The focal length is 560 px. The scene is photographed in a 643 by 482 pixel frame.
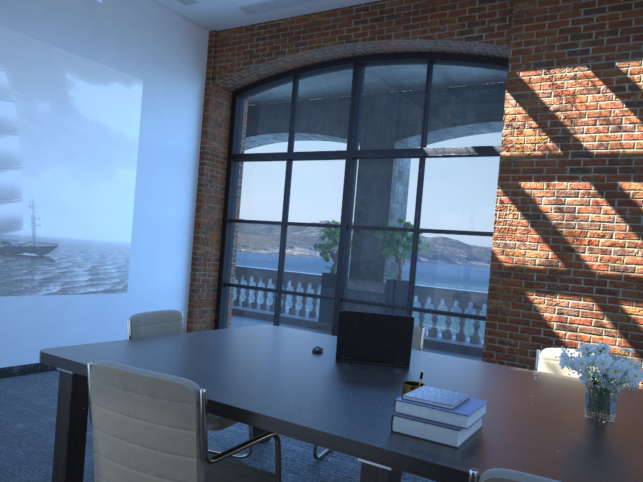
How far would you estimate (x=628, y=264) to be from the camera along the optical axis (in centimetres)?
443

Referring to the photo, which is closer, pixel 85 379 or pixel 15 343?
pixel 85 379

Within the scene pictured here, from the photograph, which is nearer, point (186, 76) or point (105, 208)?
point (105, 208)

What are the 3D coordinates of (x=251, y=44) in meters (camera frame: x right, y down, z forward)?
(-0.83, -2.59, 6.58)

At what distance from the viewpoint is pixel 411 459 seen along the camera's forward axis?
1.62 meters

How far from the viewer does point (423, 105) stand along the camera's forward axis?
5.90 m

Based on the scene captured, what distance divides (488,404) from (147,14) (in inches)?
224

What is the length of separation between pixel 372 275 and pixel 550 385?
3452mm

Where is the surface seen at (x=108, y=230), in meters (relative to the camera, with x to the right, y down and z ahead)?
(-2.26, -0.35, 5.91)

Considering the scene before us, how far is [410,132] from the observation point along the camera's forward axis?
19.6 ft

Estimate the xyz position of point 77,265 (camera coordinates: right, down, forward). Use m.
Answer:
(-2.47, 0.03, 5.63)

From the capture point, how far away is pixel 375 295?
6.15 meters

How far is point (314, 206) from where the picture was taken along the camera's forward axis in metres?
6.59

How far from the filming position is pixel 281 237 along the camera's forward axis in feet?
22.3

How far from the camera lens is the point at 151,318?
11.3ft

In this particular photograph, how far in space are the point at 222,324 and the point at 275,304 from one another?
93cm

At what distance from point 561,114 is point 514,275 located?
1.42 meters

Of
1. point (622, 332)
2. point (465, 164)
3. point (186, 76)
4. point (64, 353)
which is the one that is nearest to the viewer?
point (64, 353)

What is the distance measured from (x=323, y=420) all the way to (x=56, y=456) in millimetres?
1539

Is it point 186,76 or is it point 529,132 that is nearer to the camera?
point 529,132

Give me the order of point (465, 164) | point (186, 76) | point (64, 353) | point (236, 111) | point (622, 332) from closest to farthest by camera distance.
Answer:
1. point (64, 353)
2. point (622, 332)
3. point (465, 164)
4. point (186, 76)
5. point (236, 111)

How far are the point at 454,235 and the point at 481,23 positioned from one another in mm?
2006

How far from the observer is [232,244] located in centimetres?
726
